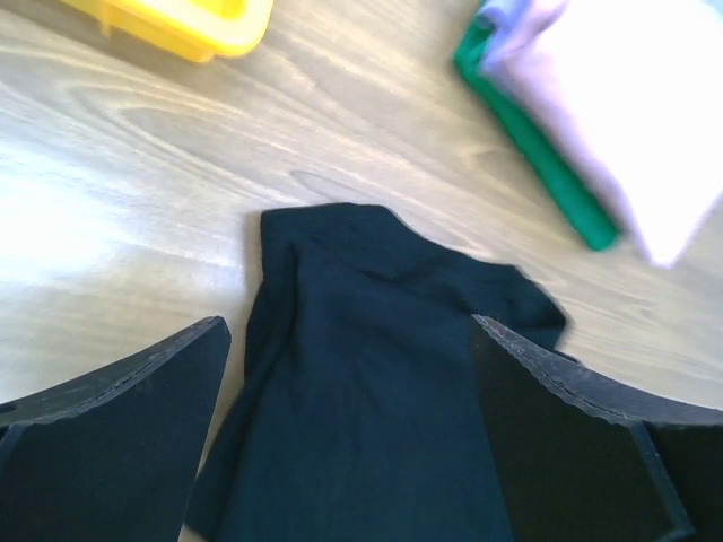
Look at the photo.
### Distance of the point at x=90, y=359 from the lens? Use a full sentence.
The estimated depth of the point at x=90, y=359 from the camera is 22.1 cm.

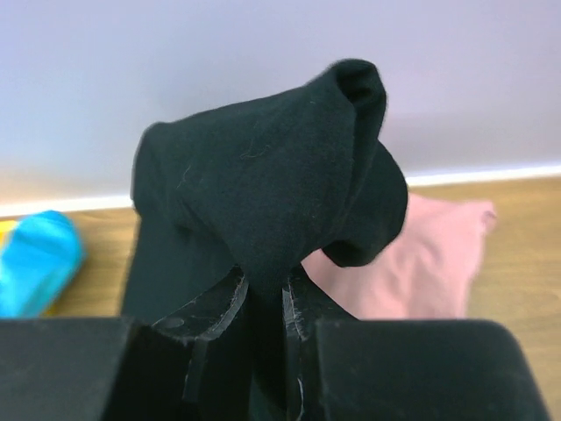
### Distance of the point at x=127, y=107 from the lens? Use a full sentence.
The estimated depth of the point at x=127, y=107 from the camera is 29.1 cm.

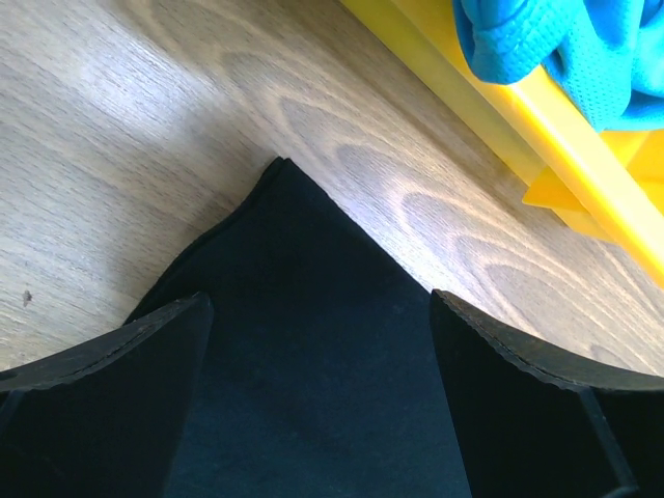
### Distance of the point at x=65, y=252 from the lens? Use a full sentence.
The estimated depth of the point at x=65, y=252 from the camera is 13.6 cm.

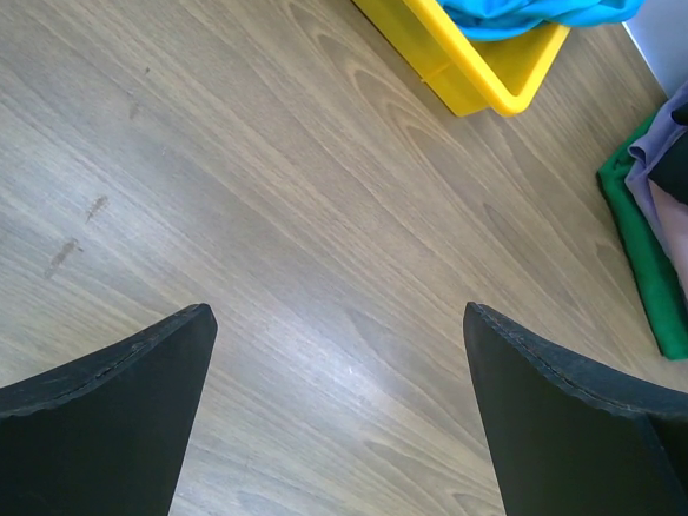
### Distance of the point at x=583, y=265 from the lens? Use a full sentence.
The estimated depth of the point at x=583, y=265 from the camera is 44.7 cm.

